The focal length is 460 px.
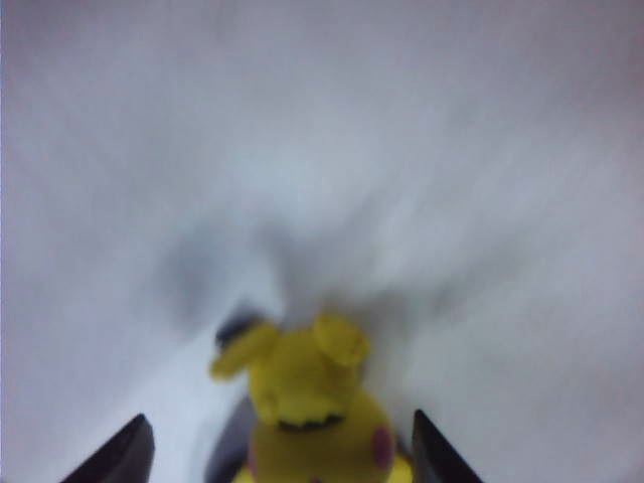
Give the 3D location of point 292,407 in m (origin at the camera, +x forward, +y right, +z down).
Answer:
(0.098, -0.008, 0.036)

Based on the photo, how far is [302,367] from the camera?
0.328 feet

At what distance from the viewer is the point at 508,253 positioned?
108mm

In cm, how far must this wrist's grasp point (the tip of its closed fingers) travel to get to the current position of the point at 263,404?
0.7

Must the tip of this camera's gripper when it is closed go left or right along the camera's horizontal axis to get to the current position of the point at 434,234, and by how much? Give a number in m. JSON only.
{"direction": "right", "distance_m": 0.034}

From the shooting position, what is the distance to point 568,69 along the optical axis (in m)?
0.094

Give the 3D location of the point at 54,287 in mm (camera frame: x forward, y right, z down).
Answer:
(113, -67, 12)

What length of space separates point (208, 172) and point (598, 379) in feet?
0.365

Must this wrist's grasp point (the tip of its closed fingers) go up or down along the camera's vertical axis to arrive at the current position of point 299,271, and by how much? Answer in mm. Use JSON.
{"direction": "up", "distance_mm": 30}

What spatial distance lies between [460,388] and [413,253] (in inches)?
1.62

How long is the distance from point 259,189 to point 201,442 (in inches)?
2.96

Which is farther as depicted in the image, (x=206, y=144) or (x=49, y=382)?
(x=49, y=382)

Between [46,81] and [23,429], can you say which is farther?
[23,429]

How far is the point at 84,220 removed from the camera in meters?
0.107

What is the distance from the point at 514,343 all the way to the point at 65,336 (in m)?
0.114

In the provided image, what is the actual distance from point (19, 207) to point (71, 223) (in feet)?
0.040

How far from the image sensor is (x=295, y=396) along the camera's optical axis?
0.098m

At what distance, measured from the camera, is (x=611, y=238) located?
0.349 ft

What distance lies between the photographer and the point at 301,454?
98 mm

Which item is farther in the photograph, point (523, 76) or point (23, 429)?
point (23, 429)

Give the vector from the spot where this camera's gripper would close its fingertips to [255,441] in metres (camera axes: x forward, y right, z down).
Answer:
(0.008, -0.008, 0.008)

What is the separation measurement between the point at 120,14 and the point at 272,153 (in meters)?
0.040

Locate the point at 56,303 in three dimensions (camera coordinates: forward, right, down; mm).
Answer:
(115, -67, 16)

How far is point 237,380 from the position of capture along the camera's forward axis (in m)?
0.121

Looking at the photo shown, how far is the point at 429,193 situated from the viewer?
103 mm
